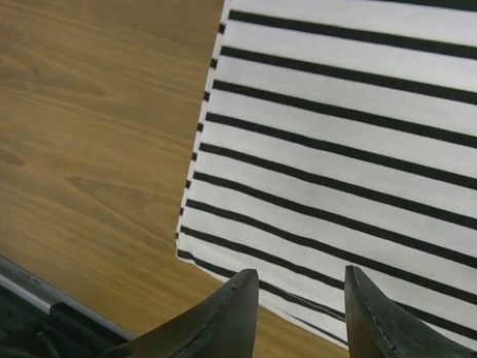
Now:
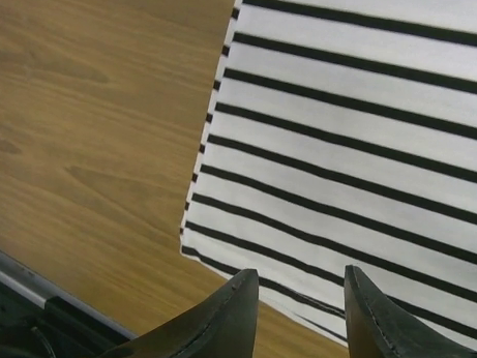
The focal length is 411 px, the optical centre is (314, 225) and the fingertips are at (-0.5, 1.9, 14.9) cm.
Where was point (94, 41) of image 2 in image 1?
[92, 57]
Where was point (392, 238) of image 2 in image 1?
[375, 238]
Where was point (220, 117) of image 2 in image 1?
[211, 126]
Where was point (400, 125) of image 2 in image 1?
[383, 131]
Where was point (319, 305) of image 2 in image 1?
[308, 304]
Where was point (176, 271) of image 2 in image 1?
[172, 274]
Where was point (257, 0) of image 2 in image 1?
[242, 16]
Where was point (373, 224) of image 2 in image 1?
[356, 224]
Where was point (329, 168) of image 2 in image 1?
[313, 172]
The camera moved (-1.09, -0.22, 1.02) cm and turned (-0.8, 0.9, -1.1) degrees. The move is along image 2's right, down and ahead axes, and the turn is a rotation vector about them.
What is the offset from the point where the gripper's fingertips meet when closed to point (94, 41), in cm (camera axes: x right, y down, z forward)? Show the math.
In image 1: (92, 57)
Lens distortion: small
With the camera's turn undone = (92, 57) rotated by (0.8, -0.9, 1.1) degrees = (86, 44)
Shift in x = 86 - 94 = -8 px, too small to triangulate
Depth ≈ 26.1 cm
Right of the camera ≈ -14.2 cm
Down from the camera ≈ -11.8 cm
From the fingertips = (right, down, depth) - fingertips = (-14.2, -11.8, 26.1) - (-0.5, 1.9, 14.9) = (-13.7, -13.7, 11.2) cm
Would the fingertips close on that exact spot? no
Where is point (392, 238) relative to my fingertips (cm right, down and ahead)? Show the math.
In image 1: (375, 238)
Lens distortion: small
With the camera's turn undone = (375, 238) rotated by (0.8, -0.9, 1.1) degrees = (368, 233)
Shift in x = 368 - 392 = -24 px
Pixels from centre = 368 - 314 = 54 px
Depth = (focal length · move right - pixels from centre · move ahead) / shift = (411 · (-1.09) - 54 · 1.02) / (-24) = (-447.99 - 55.08) / (-24) = -503.07 / (-24) = 21.0 cm
Right of the camera = (x - centre x) · depth / focal length = (392 - 314) · 21.0 / 411 = 4.0 cm
Down from the camera = (y - centre y) · depth / focal length = (238 - 225) · 21.0 / 411 = 0.7 cm
From the fingertips = (right, down, depth) - fingertips = (4.0, 0.7, 21.0) - (-0.5, 1.9, 14.9) = (4.5, -1.2, 6.1) cm
Would the fingertips close on that exact spot? no
